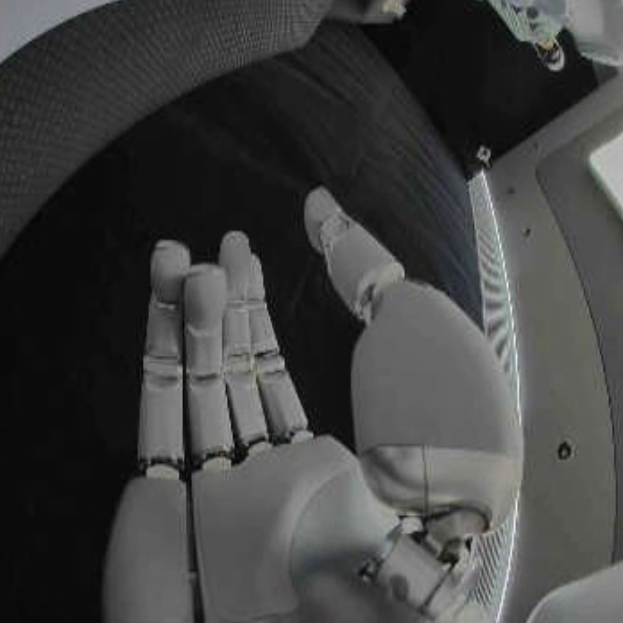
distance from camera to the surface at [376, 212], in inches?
44.9 inches or so.

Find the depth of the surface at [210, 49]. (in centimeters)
That's 25.2 centimeters.

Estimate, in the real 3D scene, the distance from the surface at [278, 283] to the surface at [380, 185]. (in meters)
They're about 0.825 meters apart.

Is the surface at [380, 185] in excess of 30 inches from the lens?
Yes.

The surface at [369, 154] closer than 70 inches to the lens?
Yes.

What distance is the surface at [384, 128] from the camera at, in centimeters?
Around 138.3 centimeters.

